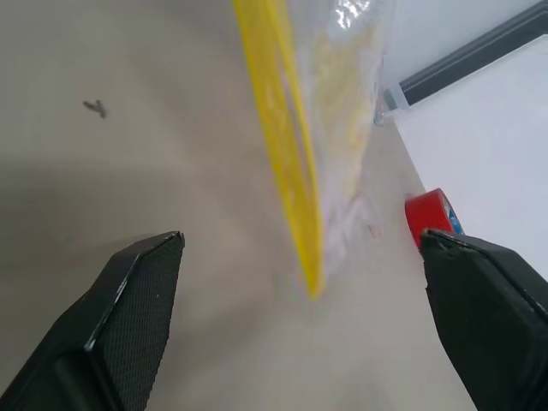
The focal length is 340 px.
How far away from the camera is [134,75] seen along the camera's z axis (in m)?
0.14

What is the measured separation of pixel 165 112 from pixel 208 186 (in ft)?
0.12

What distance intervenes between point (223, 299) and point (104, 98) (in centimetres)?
8.9

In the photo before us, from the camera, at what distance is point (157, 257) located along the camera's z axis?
83 millimetres

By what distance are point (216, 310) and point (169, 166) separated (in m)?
0.06

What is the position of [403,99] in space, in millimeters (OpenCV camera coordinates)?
(323, -254, 797)

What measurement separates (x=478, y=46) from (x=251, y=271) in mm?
859

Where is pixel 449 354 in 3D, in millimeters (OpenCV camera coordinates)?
(44, 37, 82)

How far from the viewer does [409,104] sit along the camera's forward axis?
0.80 meters

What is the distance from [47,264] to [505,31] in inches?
37.30

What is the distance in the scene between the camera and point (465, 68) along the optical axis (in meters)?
0.76

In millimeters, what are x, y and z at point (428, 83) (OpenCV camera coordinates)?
(373, -286, 774)

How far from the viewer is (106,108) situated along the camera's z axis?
125mm

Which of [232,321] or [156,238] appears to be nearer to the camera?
[156,238]

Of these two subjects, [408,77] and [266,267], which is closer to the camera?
[266,267]

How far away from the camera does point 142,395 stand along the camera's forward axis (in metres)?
0.07

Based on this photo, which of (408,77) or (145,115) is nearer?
(145,115)

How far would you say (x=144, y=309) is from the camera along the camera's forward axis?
0.236ft

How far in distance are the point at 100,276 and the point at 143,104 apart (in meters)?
0.09

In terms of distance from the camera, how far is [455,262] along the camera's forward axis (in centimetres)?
7.9

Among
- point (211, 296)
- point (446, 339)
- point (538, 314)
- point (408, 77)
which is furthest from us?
point (408, 77)

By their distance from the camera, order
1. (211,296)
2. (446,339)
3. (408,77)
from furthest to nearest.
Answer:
(408,77) > (211,296) > (446,339)

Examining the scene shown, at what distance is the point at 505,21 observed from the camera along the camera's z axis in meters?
0.72
